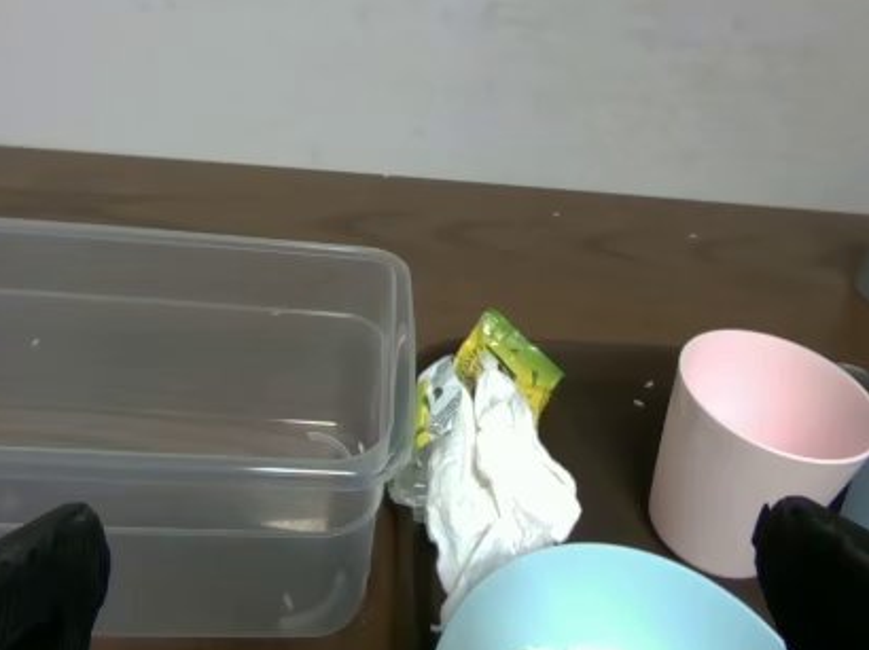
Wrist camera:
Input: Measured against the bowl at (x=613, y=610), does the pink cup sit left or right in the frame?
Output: right
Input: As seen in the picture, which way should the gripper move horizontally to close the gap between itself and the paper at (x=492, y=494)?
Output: right
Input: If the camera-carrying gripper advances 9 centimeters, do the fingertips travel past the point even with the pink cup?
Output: no
